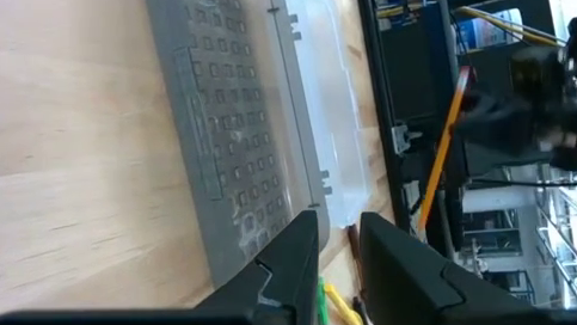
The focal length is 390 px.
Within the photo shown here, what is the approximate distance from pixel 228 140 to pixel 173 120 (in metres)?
0.04

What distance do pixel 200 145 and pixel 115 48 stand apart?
0.206ft

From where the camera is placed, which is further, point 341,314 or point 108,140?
point 341,314

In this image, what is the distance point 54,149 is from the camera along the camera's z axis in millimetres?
140

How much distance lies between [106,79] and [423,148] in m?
0.63

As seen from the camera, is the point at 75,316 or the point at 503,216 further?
the point at 503,216

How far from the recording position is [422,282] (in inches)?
2.55

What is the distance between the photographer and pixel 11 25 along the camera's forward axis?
0.13 meters

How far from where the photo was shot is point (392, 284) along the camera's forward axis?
0.07 metres

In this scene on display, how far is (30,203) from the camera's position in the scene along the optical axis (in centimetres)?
13.1

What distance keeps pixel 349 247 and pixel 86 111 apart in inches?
11.75

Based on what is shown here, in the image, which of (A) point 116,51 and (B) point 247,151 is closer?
(A) point 116,51

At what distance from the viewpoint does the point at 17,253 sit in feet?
0.41

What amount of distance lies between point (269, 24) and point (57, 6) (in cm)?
17.0

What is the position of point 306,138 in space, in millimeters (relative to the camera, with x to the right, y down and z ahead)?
(14, -19, 301)

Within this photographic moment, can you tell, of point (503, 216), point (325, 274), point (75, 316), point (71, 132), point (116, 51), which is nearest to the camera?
point (75, 316)

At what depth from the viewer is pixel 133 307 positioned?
6.44 inches

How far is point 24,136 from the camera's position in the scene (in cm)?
13.2

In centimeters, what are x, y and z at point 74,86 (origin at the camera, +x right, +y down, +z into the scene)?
(-8.2, -2.9, 15.1)

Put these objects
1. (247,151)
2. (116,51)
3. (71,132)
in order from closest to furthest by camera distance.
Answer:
(71,132)
(116,51)
(247,151)

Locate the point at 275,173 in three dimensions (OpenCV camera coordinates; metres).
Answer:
(-0.009, 0.008, 0.276)

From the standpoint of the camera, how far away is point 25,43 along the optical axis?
13.7cm
